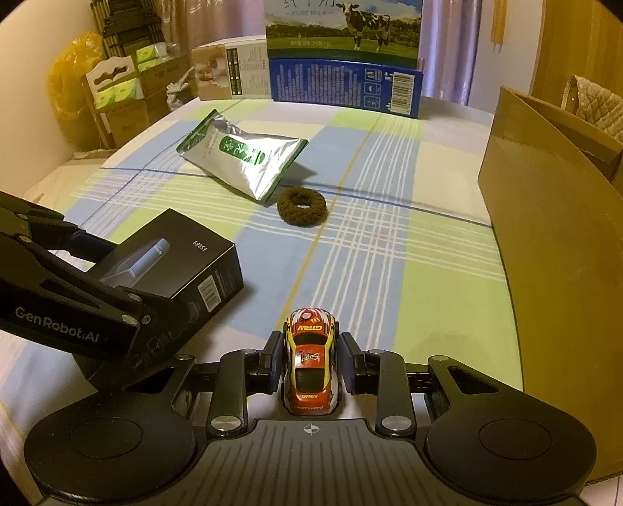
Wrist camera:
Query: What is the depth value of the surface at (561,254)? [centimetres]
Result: 12.6 centimetres
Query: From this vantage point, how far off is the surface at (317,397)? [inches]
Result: 4.6 inches
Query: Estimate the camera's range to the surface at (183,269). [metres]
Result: 0.164 metres
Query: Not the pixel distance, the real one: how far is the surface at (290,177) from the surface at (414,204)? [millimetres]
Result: 134 millimetres
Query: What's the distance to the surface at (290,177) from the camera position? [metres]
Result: 0.307 metres
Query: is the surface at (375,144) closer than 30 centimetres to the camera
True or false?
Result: false
